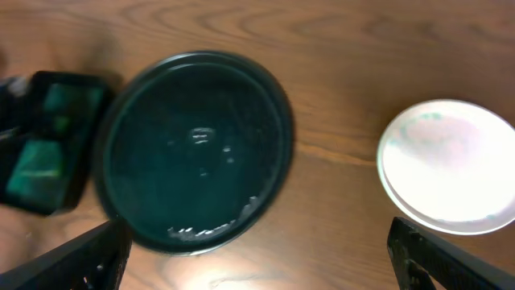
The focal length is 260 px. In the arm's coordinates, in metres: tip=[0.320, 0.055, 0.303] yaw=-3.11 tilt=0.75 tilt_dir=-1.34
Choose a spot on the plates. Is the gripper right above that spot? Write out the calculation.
Plates: pixel (448, 164)
Going straight down, the gripper lands at: (294, 229)
Offset right in the picture ≈ 0.223 m
Offset up in the picture ≈ 0.089 m
Picture right, in the arm's axes = (cos(yaw), sin(yaw)) = (cos(-3.11), sin(-3.11)) = (-1.000, -0.032)
Picture up, in the arm's axes = (-sin(yaw), cos(yaw)) = (0.032, -1.000)
Move = offset right * picture right + offset up * picture up = 0.223 * (-1.000, -0.032) + 0.089 * (0.032, -1.000) = (-0.220, -0.096) m
New position = tip + move = (0.320, 0.055) + (-0.220, -0.096) = (0.100, -0.041) m
Distance to move = sqrt((-0.220)^2 + (-0.096)^2) = 0.240 m
Lined up (within 0.02 m)? 0.240 >= 0.02, so no
